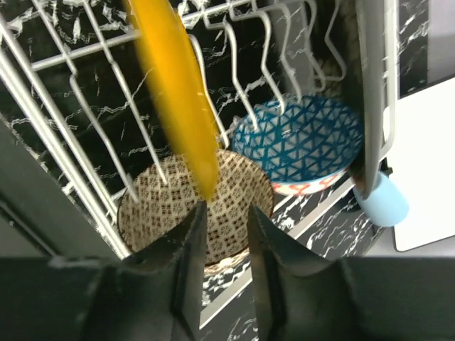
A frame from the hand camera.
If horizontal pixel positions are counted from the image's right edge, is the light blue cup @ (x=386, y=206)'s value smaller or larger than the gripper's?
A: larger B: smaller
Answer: B
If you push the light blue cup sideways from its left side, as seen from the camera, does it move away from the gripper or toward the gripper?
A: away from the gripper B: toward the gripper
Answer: A
